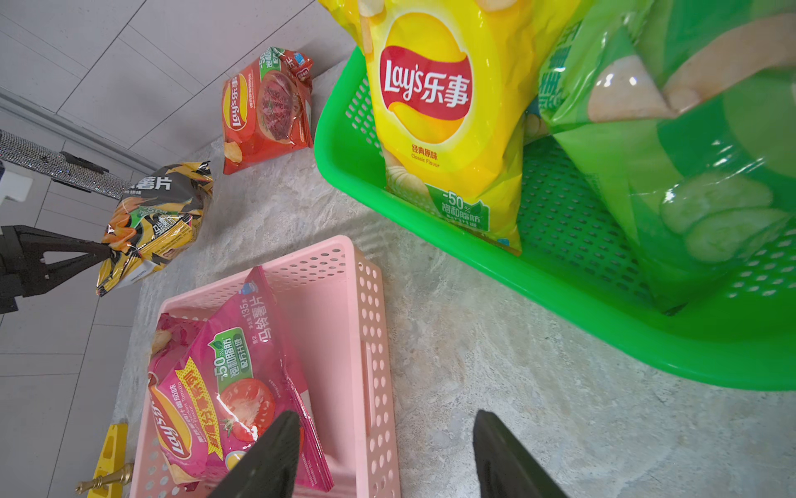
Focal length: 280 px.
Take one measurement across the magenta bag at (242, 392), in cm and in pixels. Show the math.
True size ≈ 16.6 cm
Opposite edges: (154, 416), (303, 376)
Size in pixels = √((303 − 154)² + (416 − 376)²) = 154 px
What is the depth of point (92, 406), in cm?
61.3
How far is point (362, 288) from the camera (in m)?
0.272
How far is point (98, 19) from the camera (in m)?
0.414
